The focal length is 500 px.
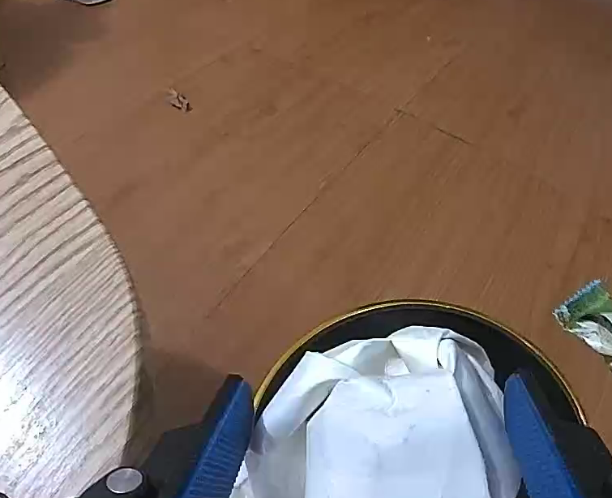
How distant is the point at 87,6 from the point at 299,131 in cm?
81.4

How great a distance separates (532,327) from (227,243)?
452mm

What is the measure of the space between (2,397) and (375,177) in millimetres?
738

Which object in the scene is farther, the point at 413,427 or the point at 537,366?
the point at 537,366

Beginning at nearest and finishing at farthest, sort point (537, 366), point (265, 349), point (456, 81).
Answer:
point (537, 366)
point (265, 349)
point (456, 81)

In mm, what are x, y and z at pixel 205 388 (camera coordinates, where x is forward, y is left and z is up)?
(576, 123, -165)

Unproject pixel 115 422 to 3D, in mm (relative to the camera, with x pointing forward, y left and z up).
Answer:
(119, 51, -45)

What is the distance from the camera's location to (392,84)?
0.985m

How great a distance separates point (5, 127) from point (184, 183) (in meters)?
0.593

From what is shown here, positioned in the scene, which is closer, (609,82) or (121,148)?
(121,148)

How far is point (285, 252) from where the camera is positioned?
2.311ft

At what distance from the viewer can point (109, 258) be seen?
15.0cm

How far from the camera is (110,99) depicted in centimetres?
90.3

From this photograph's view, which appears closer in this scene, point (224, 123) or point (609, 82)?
point (224, 123)

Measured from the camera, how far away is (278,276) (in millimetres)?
678

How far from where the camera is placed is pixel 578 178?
86.2cm

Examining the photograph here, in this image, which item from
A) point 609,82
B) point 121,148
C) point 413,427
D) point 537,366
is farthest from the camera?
point 609,82

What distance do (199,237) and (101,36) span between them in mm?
693

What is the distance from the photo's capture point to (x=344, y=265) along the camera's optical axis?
697mm

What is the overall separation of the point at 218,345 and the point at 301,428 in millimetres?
517

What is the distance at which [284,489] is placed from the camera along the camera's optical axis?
0.105 metres

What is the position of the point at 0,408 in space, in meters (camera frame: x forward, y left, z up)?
(0.117, 0.088, -0.044)

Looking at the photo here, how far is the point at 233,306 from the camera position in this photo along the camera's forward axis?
2.122 feet
